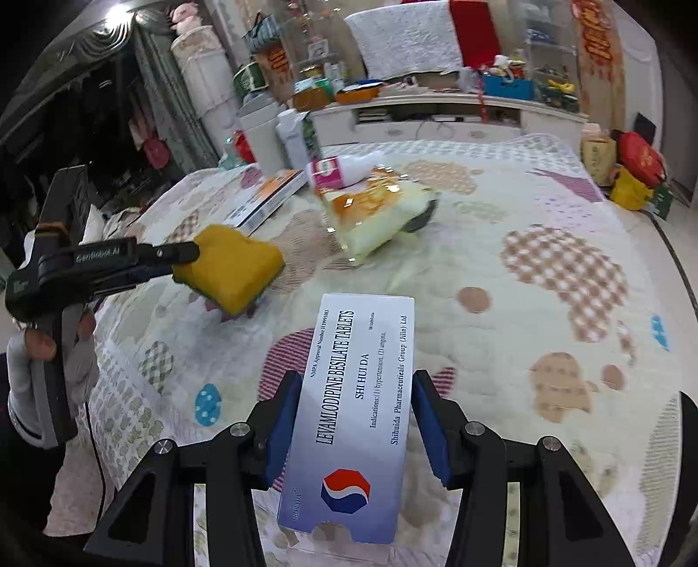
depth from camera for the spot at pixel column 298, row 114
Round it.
13 inches.
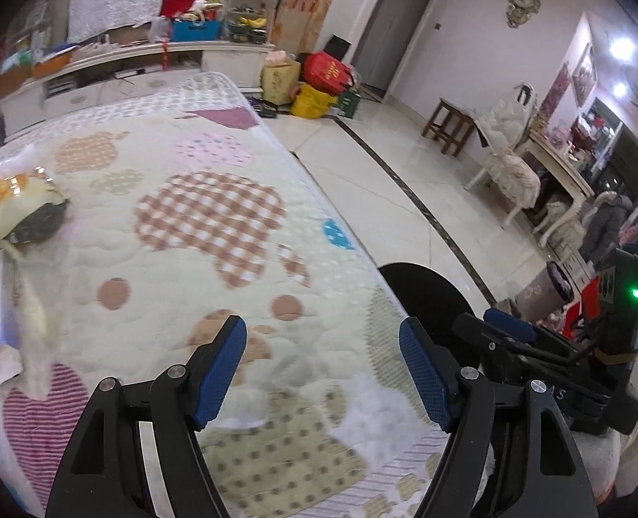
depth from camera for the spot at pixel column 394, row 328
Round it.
8 inches.
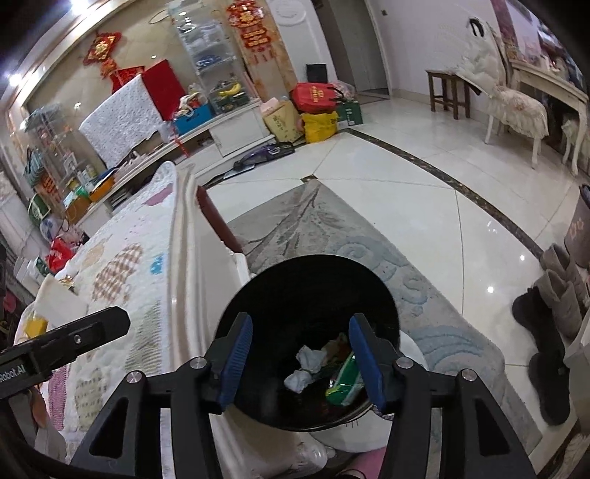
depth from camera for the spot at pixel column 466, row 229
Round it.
28 inches.
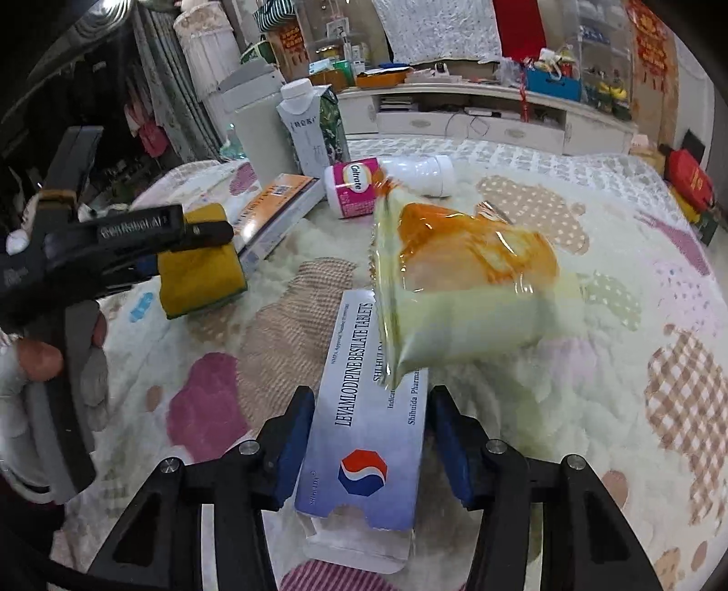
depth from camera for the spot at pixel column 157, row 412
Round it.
6 inches.
